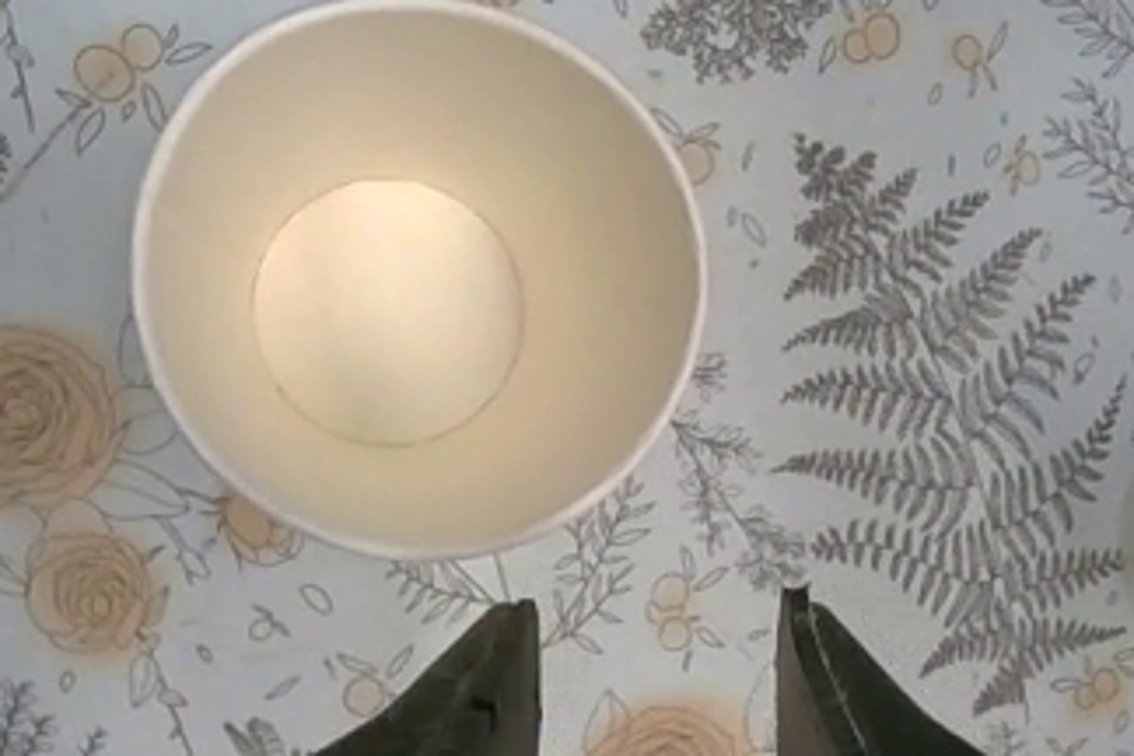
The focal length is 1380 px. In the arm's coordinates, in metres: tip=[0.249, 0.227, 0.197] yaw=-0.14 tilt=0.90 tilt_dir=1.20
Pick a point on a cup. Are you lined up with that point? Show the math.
Cup: at (425, 264)
Going straight down, the gripper lands at: (456, 531)
Offset right in the image ≈ -0.008 m
Offset up in the image ≈ 0.063 m
Image right, in the arm's axes = (cos(yaw), sin(yaw)) = (cos(-0.14), sin(-0.14)) = (0.990, -0.140)
Image up, in the arm's axes = (-sin(yaw), cos(yaw)) = (0.140, 0.990)
Move = offset right × image right + offset up × image up = -0.008 × (0.990, -0.140) + 0.063 × (0.140, 0.990) = (0.001, 0.063) m
New position = tip + move = (0.249, 0.227) + (0.001, 0.063) = (0.250, 0.290) m
Distance to move = √(0.001² + 0.063²) = 0.063 m
Lined up (within 0.02 m)? 0.063 ≥ 0.02, so no
